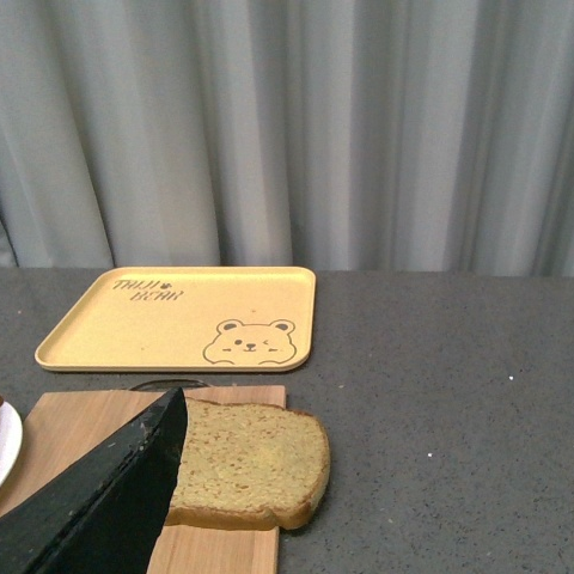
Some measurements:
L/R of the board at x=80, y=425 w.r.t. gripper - left
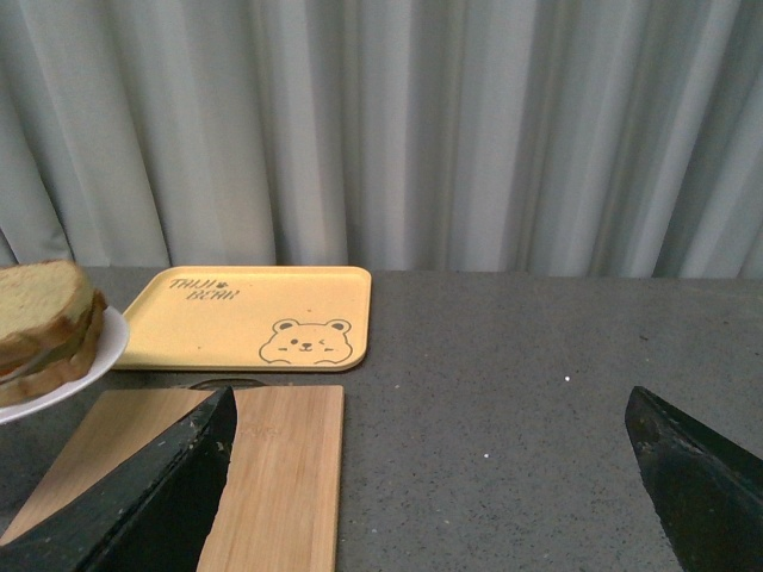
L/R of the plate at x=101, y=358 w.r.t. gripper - left
